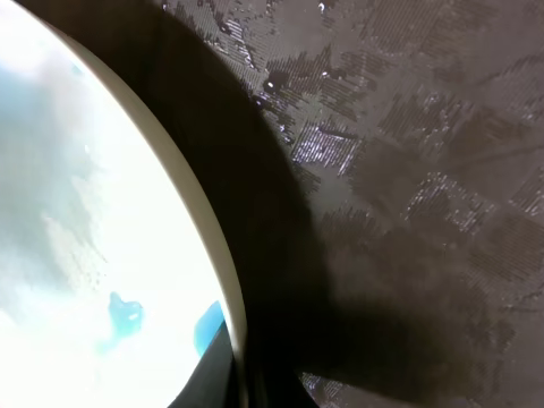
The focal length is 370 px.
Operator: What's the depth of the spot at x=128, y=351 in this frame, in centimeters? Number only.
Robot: 11.3
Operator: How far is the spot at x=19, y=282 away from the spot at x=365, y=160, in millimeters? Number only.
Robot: 127
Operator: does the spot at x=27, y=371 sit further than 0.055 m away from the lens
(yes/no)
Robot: Yes.
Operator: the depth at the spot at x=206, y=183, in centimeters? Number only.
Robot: 8.8
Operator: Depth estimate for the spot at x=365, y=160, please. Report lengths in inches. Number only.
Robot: 2.8
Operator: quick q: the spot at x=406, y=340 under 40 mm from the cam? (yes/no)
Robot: No.
